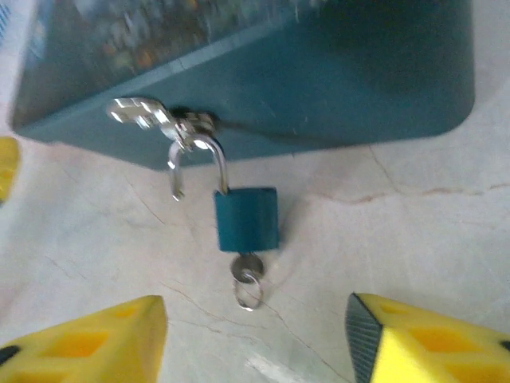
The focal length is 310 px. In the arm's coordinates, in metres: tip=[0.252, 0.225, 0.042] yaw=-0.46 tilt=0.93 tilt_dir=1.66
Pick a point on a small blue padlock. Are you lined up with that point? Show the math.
Small blue padlock: pixel (246, 219)
Spot straight below the gripper: (306, 305)
Offset right in the image ≈ -0.011 m
Offset up in the image ≈ 0.031 m
Image right, in the arm's axes = (cos(yaw), sin(yaw)) = (cos(-0.46), sin(-0.46)) = (0.896, -0.444)
Image up, in the arm's axes = (-sin(yaw), cos(yaw)) = (0.444, 0.896)
Move = offset right × image right + offset up × image up = -0.011 × (0.896, -0.444) + 0.031 × (0.444, 0.896) = (0.004, 0.033) m
Target = tip + move = (0.252, 0.225) + (0.004, 0.033) = (0.256, 0.258) m
Distance to move = √(0.004² + 0.033²) = 0.033 m
Lined up (within 0.02 m)? 0.033 ≥ 0.02, so no
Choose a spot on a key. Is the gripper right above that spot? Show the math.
Key: pixel (246, 267)
Spot straight below the gripper: (306, 305)
Offset right in the image ≈ -0.023 m
Offset up in the image ≈ 0.015 m
Image right, in the arm's axes = (cos(yaw), sin(yaw)) = (cos(-0.46), sin(-0.46)) = (0.896, -0.444)
Image up, in the arm's axes = (-sin(yaw), cos(yaw)) = (0.444, 0.896)
Move = offset right × image right + offset up × image up = -0.023 × (0.896, -0.444) + 0.015 × (0.444, 0.896) = (-0.014, 0.024) m
Target = tip + move = (0.252, 0.225) + (-0.014, 0.024) = (0.238, 0.249) m
Distance to move = √((-0.014)² + 0.024²) = 0.028 m
Lined up (within 0.02 m)? 0.028 ≥ 0.02, so no
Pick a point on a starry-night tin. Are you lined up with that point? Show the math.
Starry-night tin: pixel (319, 80)
Spot straight below the gripper: (306, 305)
Offset right in the image ≈ 0.032 m
Offset up in the image ≈ 0.056 m
Image right, in the arm's axes = (cos(yaw), sin(yaw)) = (cos(-0.46), sin(-0.46)) = (0.896, -0.444)
Image up, in the arm's axes = (-sin(yaw), cos(yaw)) = (0.444, 0.896)
Move = offset right × image right + offset up × image up = 0.032 × (0.896, -0.444) + 0.056 × (0.444, 0.896) = (0.054, 0.036) m
Target = tip + move = (0.252, 0.225) + (0.054, 0.036) = (0.306, 0.261) m
Distance to move = √(0.054² + 0.036²) = 0.065 m
Lined up (within 0.02 m)? 0.065 ≥ 0.02, so no
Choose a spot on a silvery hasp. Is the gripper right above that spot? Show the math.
Silvery hasp: pixel (151, 116)
Spot straight below the gripper: (306, 305)
Offset right in the image ≈ -0.020 m
Offset up in the image ≈ 0.059 m
Image right, in the arm's axes = (cos(yaw), sin(yaw)) = (cos(-0.46), sin(-0.46)) = (0.896, -0.444)
Image up, in the arm's axes = (-sin(yaw), cos(yaw)) = (0.444, 0.896)
Move = offset right × image right + offset up × image up = -0.020 × (0.896, -0.444) + 0.059 × (0.444, 0.896) = (0.008, 0.062) m
Target = tip + move = (0.252, 0.225) + (0.008, 0.062) = (0.260, 0.287) m
Distance to move = √(0.008² + 0.062²) = 0.063 m
Lined up (within 0.02 m)? 0.063 ≥ 0.02, so no
